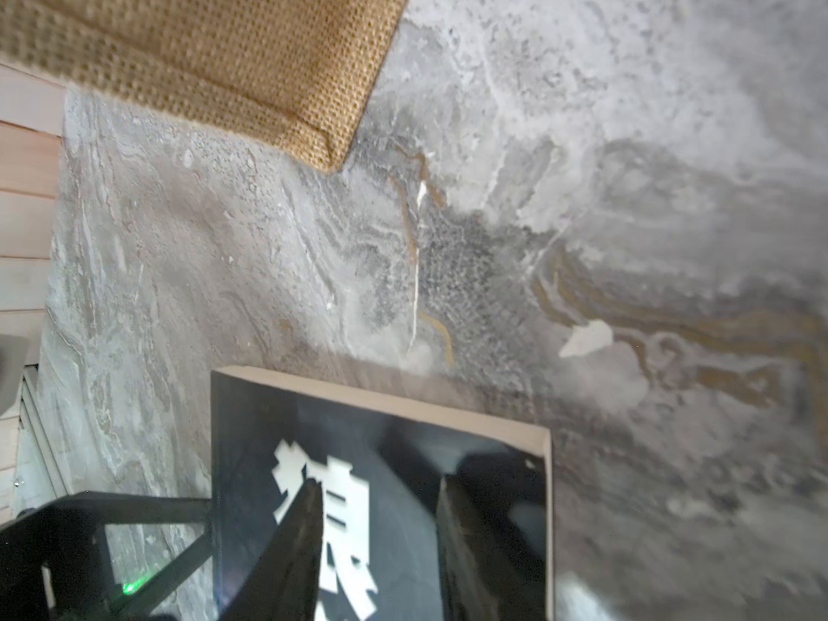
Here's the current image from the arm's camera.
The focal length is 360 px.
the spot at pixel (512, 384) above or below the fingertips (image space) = above
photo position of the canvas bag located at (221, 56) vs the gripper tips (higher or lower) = higher
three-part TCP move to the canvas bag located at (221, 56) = 47 mm left, 98 mm up and 56 mm forward
